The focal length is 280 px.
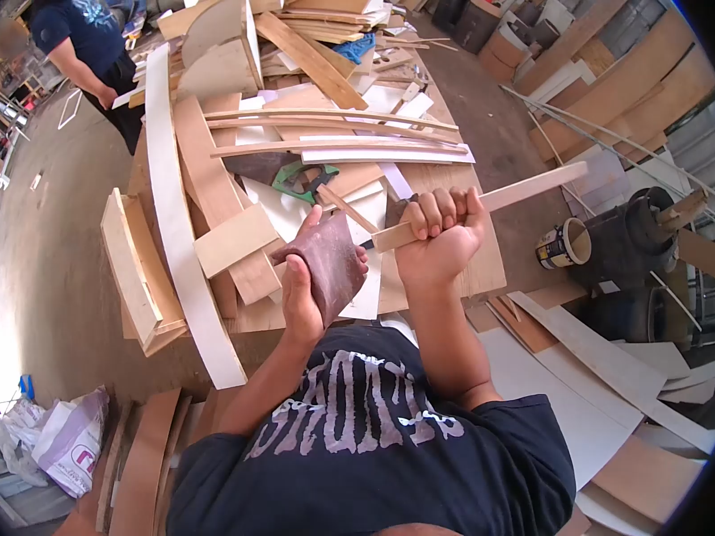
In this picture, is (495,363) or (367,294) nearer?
(367,294)

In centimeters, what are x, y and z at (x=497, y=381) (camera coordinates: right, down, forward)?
(56.7, 45.4, 92.7)

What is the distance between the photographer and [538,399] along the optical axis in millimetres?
284

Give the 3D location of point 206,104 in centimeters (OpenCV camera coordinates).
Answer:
(-47.2, -52.4, 66.4)

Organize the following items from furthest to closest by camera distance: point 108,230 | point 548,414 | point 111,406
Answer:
point 111,406 → point 108,230 → point 548,414

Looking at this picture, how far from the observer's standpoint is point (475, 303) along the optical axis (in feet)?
5.305

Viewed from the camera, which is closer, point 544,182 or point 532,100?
point 544,182

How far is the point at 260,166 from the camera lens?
2.161 ft

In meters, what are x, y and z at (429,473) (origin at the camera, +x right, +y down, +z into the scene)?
(0.066, 0.179, 0.183)

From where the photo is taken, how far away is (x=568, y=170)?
0.328 m

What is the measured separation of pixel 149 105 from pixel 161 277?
56.0 centimetres

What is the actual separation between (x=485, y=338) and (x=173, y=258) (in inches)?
54.27

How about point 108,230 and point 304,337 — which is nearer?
point 304,337

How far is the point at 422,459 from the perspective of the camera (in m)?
0.204

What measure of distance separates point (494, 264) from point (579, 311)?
50.26 inches

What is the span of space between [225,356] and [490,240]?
0.855m

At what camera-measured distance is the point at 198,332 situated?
0.609 metres

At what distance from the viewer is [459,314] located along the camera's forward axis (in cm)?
32.3

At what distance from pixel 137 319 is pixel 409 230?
0.717m

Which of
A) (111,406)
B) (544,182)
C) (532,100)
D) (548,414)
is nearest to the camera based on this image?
(548,414)

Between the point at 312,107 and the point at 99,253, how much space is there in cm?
169.9

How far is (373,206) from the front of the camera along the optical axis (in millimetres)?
756

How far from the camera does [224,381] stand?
0.622 m
